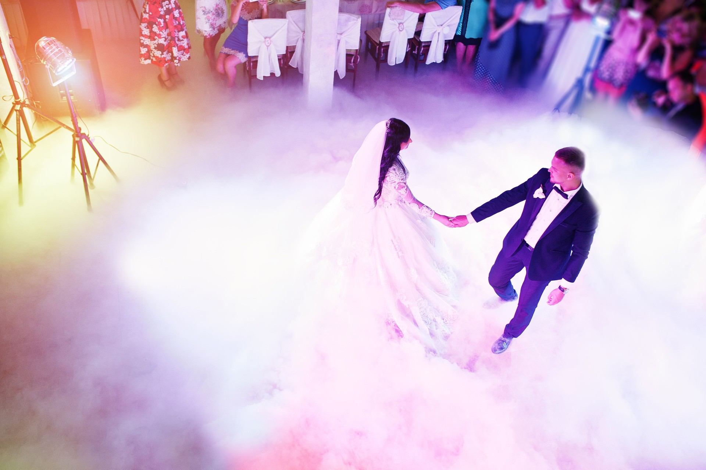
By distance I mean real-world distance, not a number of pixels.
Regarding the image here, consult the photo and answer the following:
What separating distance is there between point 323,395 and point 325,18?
3.88m

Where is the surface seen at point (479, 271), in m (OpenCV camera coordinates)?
(1.08, 0.31, 4.11)

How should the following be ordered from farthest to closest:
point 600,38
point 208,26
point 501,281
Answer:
point 208,26 → point 501,281 → point 600,38

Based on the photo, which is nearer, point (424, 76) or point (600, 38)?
point (600, 38)

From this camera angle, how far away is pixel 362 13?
6566mm

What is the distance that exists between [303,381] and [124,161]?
10.5ft

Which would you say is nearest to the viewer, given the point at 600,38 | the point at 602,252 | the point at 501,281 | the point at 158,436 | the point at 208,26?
the point at 600,38

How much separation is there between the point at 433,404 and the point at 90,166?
4.01 metres

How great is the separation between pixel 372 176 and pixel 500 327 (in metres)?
1.63

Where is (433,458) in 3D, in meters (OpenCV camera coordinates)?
(0.48, 1.34, 2.90)

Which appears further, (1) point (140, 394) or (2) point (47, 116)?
(2) point (47, 116)

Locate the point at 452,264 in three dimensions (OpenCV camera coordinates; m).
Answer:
(0.80, 0.24, 3.90)

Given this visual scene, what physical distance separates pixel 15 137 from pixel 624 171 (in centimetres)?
657

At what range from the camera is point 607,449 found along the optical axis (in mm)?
3055

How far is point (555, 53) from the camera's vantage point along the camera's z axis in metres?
1.53

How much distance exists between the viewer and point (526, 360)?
3494 mm

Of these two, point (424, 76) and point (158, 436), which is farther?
point (424, 76)

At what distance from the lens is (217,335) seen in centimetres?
346

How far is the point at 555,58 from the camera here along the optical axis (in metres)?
1.55

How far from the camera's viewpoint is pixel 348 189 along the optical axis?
3.14 meters

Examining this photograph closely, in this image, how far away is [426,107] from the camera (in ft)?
20.5

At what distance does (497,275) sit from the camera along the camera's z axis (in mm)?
3518

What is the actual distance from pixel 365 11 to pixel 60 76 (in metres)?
4.15
